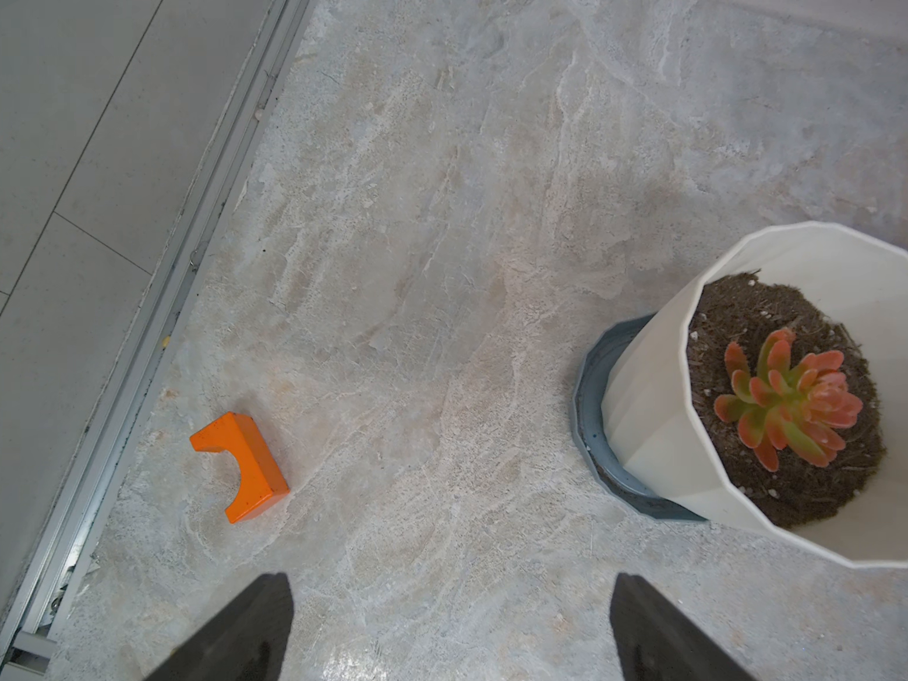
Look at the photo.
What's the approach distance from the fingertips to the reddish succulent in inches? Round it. 4 in
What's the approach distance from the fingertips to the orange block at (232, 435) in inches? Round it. 6 in
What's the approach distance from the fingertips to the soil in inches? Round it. 6 in
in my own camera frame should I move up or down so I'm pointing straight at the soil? up
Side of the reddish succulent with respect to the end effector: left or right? right
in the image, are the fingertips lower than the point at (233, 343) yes
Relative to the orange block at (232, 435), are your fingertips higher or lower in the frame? lower
